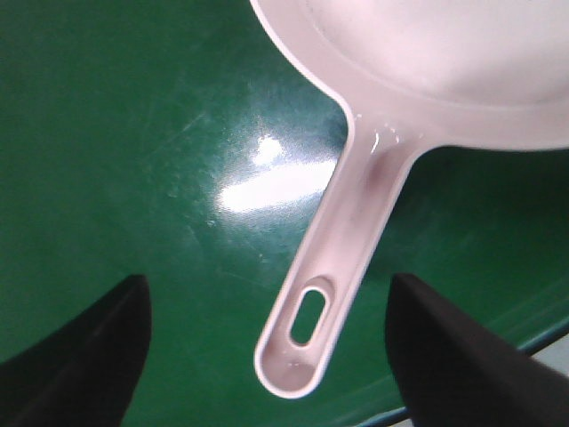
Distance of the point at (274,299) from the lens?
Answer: Around 29.5cm.
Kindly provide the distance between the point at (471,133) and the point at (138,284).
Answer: The distance is about 14.6cm.
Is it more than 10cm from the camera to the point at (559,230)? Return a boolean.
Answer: True
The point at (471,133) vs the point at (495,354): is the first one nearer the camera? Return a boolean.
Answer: False
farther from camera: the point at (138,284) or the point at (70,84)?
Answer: That would be the point at (70,84).
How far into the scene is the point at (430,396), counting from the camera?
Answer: About 9.5cm.
